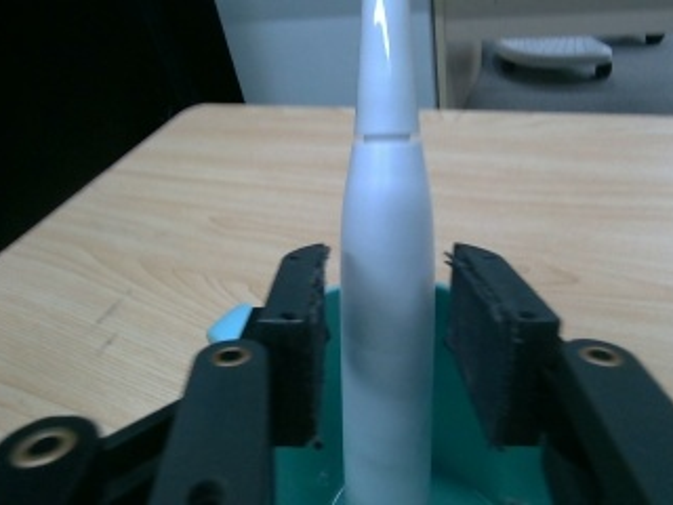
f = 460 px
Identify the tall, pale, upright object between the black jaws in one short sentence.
It looks like an electric toothbrush.
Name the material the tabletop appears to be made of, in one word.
Wood
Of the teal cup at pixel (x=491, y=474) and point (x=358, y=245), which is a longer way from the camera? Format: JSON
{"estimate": "teal cup at pixel (x=491, y=474)"}
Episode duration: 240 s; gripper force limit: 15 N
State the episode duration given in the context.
240 s
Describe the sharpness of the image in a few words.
Somewhat soft and slightly blurry
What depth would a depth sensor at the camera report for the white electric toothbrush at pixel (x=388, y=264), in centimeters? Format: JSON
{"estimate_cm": 9.3}
